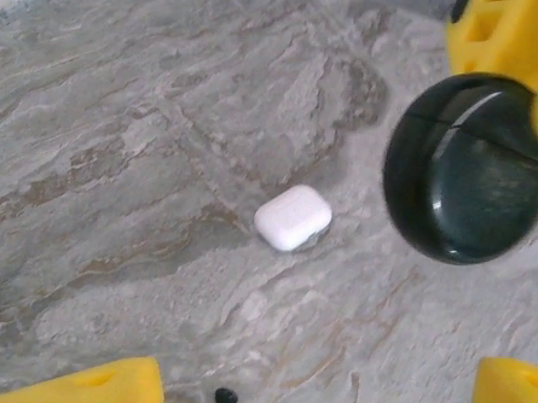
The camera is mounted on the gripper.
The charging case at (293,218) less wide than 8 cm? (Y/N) Y.
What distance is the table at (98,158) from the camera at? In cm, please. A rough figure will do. 42 cm.
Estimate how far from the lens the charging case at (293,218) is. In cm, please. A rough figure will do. 38 cm.
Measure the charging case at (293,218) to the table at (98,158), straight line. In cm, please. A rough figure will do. 19 cm.
